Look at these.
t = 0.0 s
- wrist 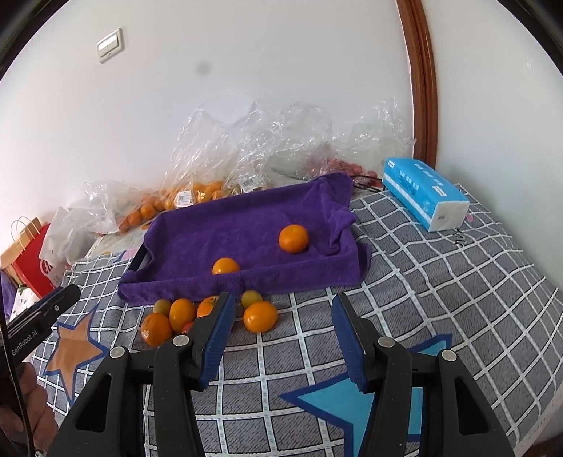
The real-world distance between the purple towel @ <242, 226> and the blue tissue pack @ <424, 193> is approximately 0.296m.
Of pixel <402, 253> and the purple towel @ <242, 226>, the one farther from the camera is the purple towel @ <242, 226>.
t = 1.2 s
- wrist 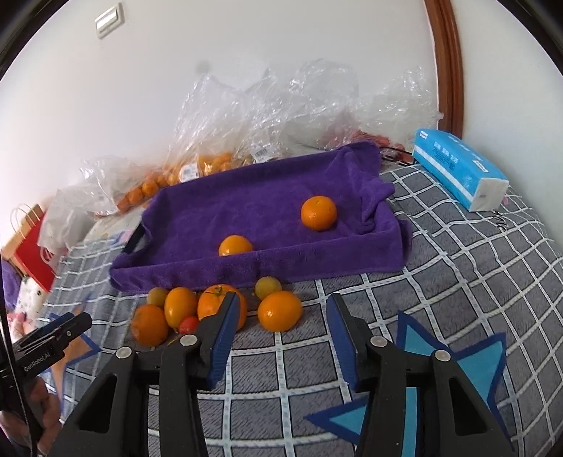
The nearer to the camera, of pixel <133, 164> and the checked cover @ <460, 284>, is the checked cover @ <460, 284>.
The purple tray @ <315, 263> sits 0.191m from the camera.
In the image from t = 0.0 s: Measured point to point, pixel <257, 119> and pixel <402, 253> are 0.407m apart.
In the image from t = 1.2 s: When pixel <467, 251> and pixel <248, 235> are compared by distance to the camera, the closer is pixel <467, 251>.
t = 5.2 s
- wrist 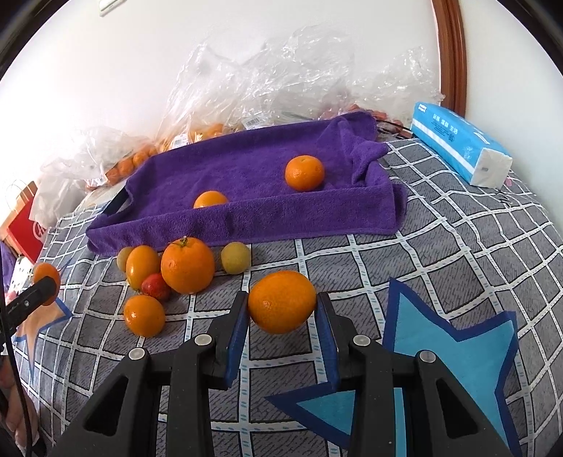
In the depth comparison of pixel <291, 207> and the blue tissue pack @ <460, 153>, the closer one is pixel <291, 207>.
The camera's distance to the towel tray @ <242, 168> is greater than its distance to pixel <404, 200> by 0.107m.
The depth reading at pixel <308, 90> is 0.309m.
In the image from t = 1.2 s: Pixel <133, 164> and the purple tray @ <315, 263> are 0.436m apart.
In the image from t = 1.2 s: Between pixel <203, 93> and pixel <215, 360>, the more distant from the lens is pixel <203, 93>.
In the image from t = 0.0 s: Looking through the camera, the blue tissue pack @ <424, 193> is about 0.277m away.
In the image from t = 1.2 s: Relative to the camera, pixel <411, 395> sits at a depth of 0.096m.
